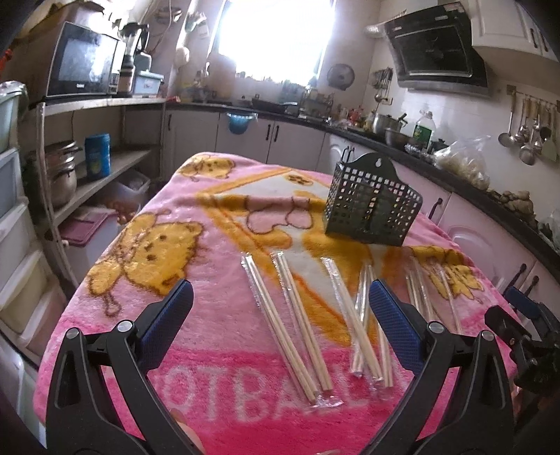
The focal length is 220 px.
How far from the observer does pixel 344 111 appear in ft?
6.098

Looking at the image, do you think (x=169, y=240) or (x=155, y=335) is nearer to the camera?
(x=155, y=335)

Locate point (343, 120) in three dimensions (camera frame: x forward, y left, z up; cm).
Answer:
(176.1, -58.4, 93.9)

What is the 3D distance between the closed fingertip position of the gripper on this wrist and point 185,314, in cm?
6.1

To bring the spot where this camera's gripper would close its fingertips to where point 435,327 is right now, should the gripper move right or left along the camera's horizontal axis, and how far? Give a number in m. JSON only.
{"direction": "right", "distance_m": 0.061}

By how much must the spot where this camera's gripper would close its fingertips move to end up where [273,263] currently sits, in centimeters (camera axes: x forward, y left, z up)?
(15.8, 0.8, -2.0)

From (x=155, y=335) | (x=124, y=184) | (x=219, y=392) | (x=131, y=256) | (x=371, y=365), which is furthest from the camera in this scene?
(x=124, y=184)

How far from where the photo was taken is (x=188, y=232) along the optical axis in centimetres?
30.9

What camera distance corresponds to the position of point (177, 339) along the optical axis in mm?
161

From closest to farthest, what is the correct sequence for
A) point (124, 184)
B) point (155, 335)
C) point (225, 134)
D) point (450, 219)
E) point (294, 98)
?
1. point (155, 335)
2. point (450, 219)
3. point (124, 184)
4. point (225, 134)
5. point (294, 98)

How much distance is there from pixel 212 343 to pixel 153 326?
0.407 feet

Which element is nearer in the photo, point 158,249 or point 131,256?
point 131,256

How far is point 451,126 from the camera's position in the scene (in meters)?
0.955

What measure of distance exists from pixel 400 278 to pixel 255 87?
2094 mm

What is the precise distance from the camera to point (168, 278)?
0.222 meters

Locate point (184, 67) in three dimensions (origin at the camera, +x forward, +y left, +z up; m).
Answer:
(1.483, 0.890, 1.456)

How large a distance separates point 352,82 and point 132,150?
2.145 meters

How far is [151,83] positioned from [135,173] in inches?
24.15

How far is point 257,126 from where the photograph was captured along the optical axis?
1.476 meters

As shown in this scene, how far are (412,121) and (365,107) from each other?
0.724 meters

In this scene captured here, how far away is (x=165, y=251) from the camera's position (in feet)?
0.852

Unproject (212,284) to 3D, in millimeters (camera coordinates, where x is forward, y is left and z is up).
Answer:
(233, 77, -71)

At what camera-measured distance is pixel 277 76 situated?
1.805 m

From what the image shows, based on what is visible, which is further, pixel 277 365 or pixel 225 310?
pixel 225 310

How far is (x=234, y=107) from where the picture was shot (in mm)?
1384

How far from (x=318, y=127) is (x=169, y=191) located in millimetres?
1433

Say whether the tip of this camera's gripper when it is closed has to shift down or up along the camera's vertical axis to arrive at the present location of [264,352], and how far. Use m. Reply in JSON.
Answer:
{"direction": "down", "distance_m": 0.084}
